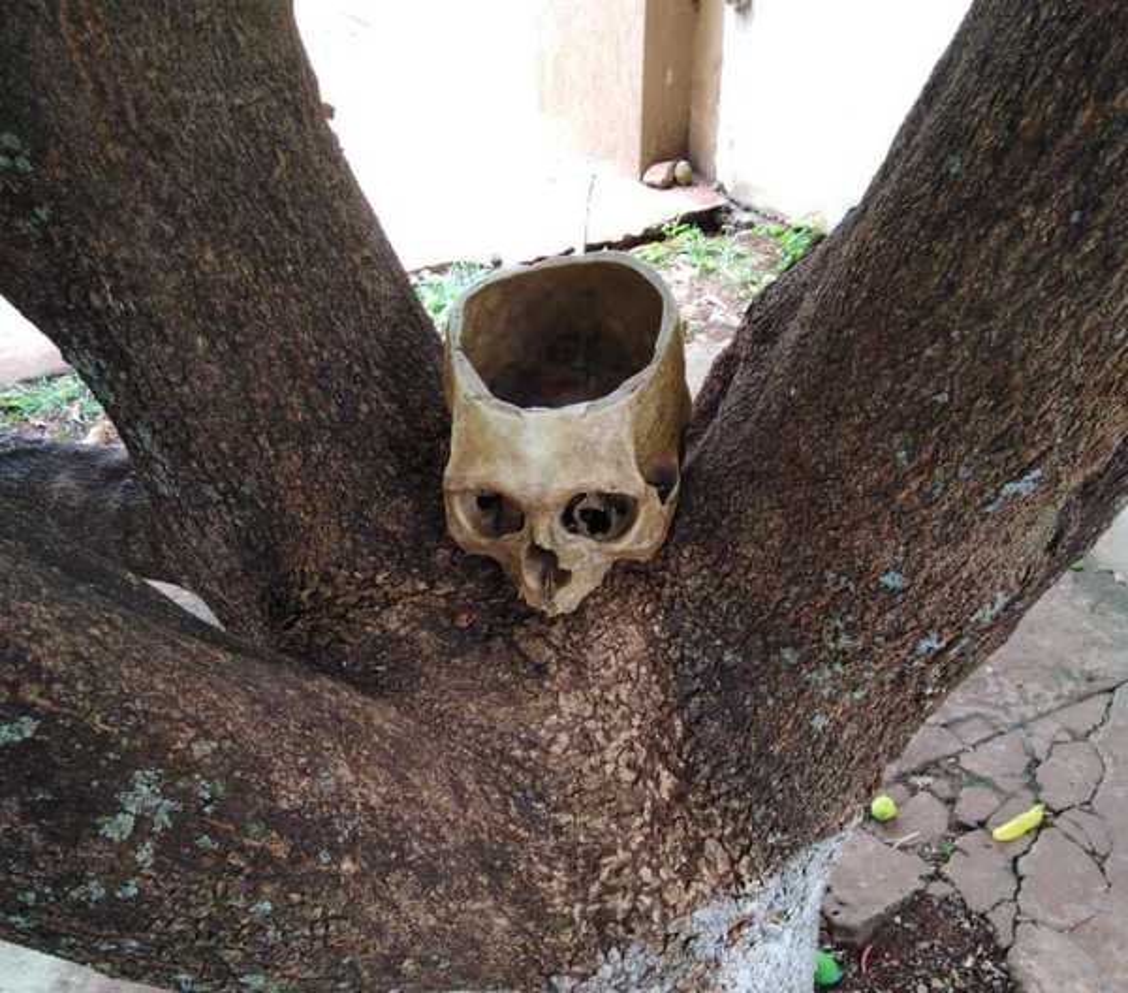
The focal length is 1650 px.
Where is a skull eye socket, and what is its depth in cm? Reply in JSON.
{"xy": [600, 516], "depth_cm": 90.8}
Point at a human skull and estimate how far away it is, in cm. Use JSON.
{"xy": [564, 422], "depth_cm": 82.7}
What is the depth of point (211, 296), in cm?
81.8
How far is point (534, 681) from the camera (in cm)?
89.7
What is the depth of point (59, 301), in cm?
80.9
